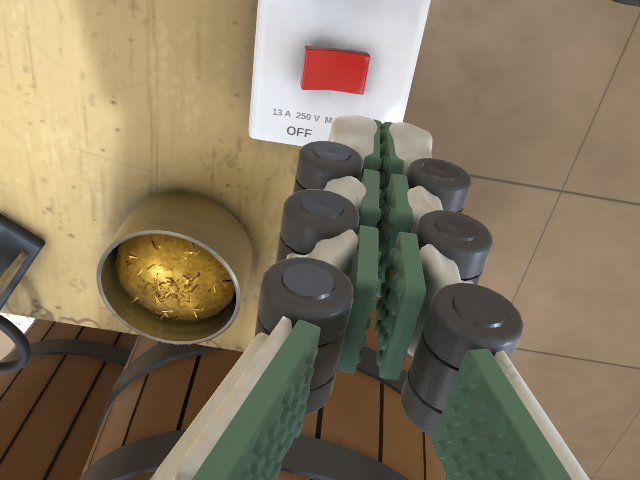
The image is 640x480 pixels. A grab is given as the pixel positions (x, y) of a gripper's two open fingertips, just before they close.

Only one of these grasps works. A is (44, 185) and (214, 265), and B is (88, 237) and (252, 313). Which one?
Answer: B

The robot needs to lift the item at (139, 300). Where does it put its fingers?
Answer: [[97, 218], [267, 290]]

